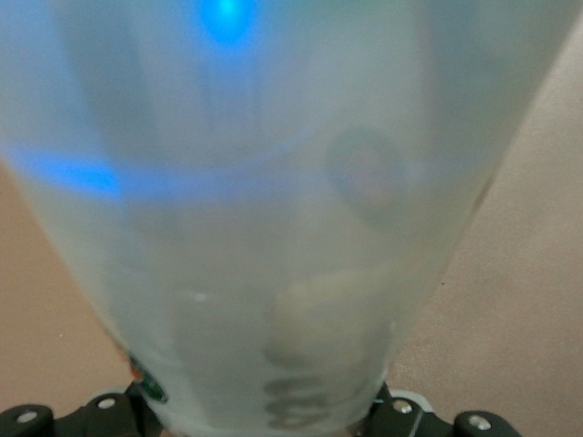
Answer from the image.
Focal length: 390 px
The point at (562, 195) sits 27 cm from the camera.
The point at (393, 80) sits 19 cm from the camera.
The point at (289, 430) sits 11 cm from the camera.
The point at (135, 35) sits 16 cm from the camera.
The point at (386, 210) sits 19 cm from the camera.
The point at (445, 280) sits 22 cm from the camera.
